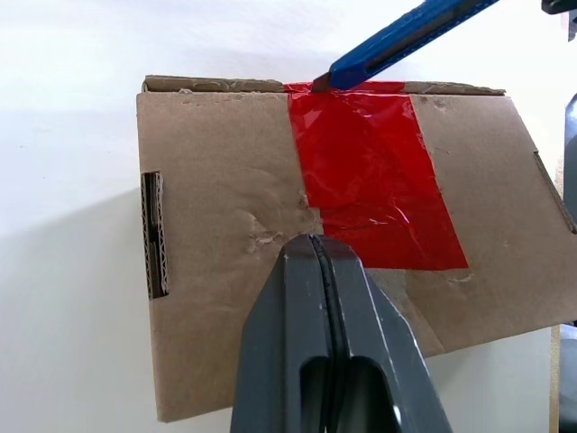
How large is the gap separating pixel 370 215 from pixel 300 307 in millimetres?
63

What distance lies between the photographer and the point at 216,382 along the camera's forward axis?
87mm

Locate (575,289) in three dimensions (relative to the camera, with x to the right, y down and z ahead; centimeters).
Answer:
(10.4, 2.6, 12.7)

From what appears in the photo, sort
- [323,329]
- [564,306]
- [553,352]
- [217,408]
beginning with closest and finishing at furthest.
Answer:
[323,329] → [217,408] → [564,306] → [553,352]

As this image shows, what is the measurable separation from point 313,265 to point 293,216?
39mm

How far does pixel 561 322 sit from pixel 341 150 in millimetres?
97

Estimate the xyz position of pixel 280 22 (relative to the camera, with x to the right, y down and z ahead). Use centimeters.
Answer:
(-0.5, -13.4, 24.0)

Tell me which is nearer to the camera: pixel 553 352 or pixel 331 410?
pixel 331 410

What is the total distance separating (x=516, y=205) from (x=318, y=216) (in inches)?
3.25

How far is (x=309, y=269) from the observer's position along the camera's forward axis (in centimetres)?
7.3

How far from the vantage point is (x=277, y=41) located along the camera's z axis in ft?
0.767

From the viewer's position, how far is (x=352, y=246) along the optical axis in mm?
114

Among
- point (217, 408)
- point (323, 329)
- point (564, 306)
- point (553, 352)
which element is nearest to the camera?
point (323, 329)

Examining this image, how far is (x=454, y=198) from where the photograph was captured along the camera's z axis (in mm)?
131

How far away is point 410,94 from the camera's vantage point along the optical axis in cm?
14.7

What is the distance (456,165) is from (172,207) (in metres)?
0.106

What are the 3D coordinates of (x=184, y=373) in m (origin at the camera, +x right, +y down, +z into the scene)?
(-0.026, 0.038, 0.087)

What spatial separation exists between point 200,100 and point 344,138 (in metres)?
0.052

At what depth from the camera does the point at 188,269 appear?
97mm

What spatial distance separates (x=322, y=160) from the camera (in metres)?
0.124

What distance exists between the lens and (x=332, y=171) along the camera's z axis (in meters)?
0.123

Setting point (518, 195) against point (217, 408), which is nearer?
point (217, 408)

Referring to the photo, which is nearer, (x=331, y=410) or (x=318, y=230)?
(x=331, y=410)
